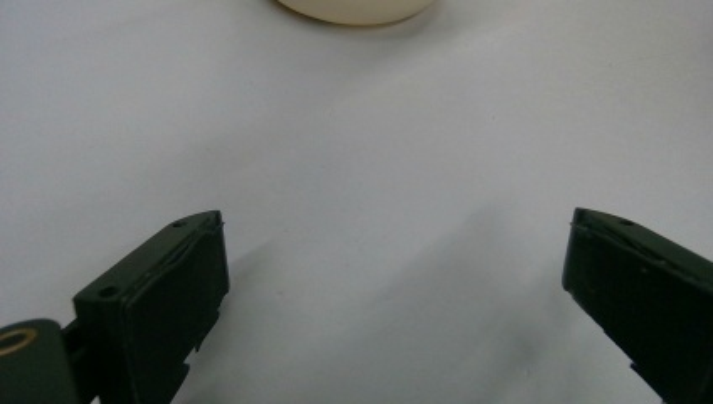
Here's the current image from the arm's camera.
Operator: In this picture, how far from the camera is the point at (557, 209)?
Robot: I'd say 5.1 in.
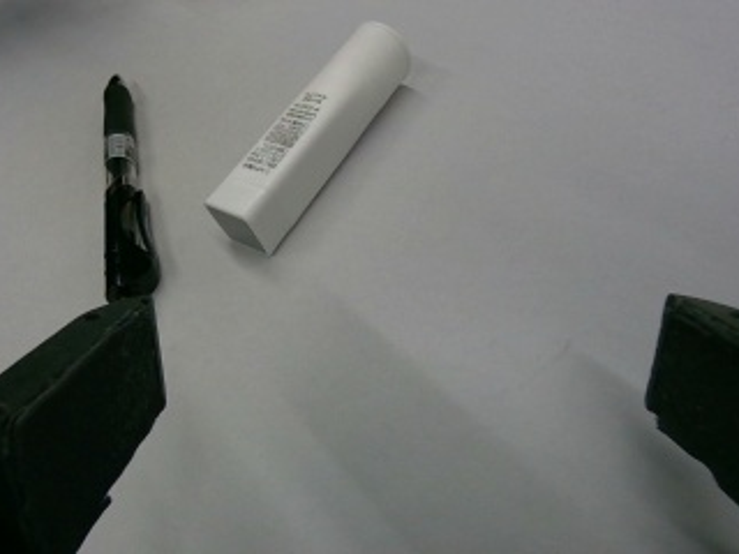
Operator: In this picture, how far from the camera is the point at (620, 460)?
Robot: I'd say 4.1 in.
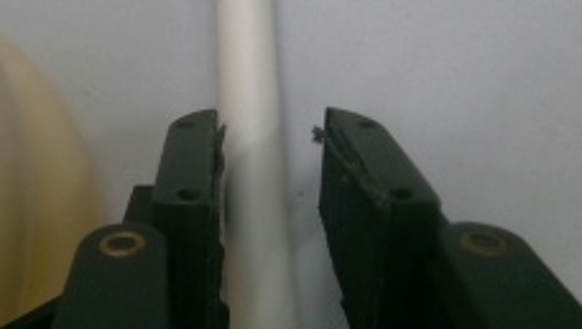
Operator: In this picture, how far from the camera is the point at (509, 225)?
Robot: I'd say 4.7 in.
